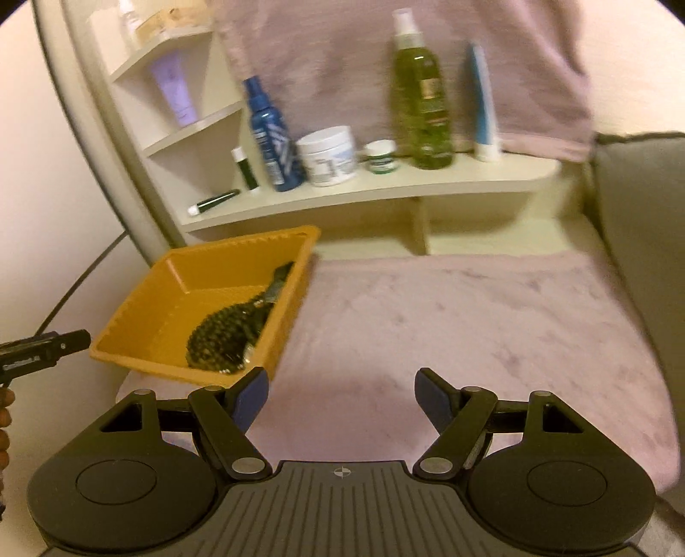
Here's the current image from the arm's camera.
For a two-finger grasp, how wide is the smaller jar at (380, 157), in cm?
Approximately 3.1 cm
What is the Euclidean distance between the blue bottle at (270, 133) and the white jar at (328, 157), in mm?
Approximately 78 mm
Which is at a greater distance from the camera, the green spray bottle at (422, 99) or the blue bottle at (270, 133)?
The blue bottle
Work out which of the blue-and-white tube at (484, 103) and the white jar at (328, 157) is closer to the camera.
The blue-and-white tube
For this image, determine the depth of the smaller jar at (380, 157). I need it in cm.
Approximately 33.8 cm
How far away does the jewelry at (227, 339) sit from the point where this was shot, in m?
Approximately 0.319 m
